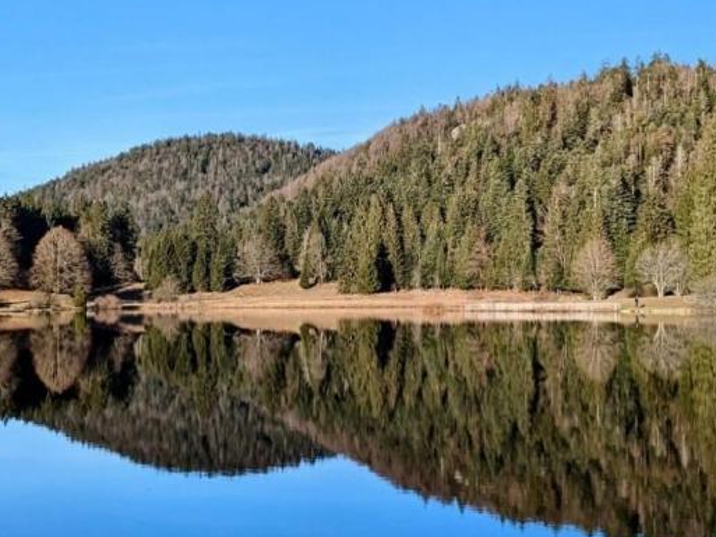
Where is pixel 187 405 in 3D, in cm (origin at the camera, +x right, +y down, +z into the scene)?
(-471, 379, 3167)

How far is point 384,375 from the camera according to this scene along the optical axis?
38.2m

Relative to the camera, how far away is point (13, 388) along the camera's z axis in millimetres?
37617

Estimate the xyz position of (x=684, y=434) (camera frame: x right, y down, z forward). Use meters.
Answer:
(6.50, 3.31, 22.55)

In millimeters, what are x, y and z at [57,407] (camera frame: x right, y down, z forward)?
(-8472, 3942, 32395)

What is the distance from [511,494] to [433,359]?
27.1m

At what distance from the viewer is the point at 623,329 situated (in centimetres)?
6321

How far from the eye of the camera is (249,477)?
21.0m

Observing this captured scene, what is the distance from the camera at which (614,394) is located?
97.2ft

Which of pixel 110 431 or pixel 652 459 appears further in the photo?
pixel 110 431

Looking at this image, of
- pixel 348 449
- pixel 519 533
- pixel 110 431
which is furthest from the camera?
pixel 110 431

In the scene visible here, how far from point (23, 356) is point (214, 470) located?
3200cm

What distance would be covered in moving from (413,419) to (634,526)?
39.3 ft

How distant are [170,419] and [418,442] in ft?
26.9

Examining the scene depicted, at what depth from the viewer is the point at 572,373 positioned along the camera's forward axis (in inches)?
1434

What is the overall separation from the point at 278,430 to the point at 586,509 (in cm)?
1139

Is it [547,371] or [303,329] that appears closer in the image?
[547,371]

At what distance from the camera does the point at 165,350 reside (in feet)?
181

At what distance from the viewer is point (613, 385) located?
104ft

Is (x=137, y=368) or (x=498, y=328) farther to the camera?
(x=498, y=328)

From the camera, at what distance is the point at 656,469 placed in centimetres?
1903

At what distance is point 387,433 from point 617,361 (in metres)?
16.9

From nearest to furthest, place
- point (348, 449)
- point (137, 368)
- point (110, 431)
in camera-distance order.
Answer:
point (348, 449)
point (110, 431)
point (137, 368)
